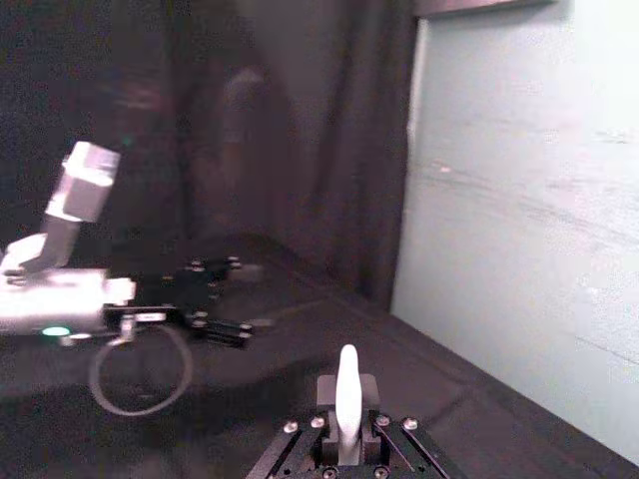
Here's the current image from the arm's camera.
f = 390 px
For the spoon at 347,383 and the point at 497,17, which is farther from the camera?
The point at 497,17.
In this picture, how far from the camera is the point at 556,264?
67.6 centimeters.
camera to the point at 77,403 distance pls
39.3 centimeters.
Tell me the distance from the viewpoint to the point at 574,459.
37.3 centimeters.
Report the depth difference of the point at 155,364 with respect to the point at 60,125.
-17.7 centimeters.
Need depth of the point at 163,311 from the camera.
35.5 centimeters.
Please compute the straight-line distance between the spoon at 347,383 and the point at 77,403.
37.9 centimeters.
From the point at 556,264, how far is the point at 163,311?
63.9 centimeters.
